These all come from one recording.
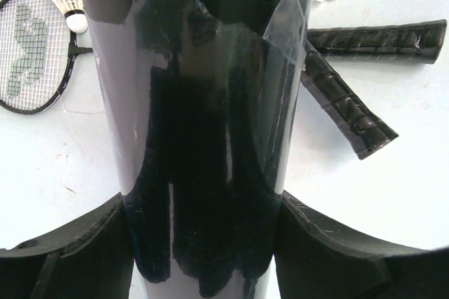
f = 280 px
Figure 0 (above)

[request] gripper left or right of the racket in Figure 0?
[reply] right
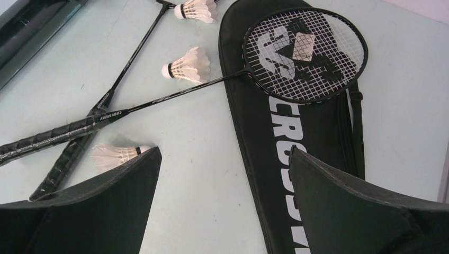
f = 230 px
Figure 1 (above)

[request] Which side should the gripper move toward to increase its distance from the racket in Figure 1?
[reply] left
